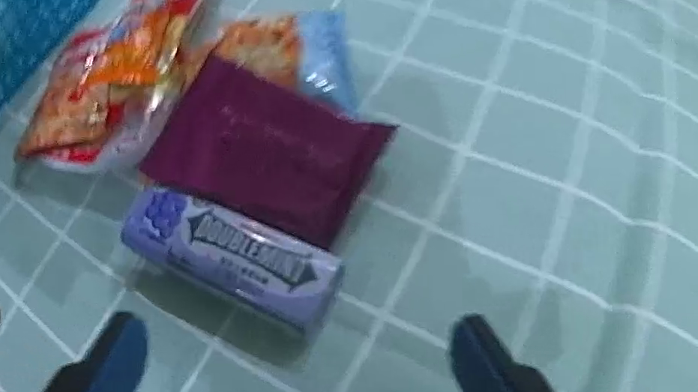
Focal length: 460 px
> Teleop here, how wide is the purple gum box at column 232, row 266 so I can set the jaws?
2.6 centimeters
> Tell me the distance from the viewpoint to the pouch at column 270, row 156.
15.1 centimeters
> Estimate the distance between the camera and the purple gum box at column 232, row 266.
13.7 centimeters
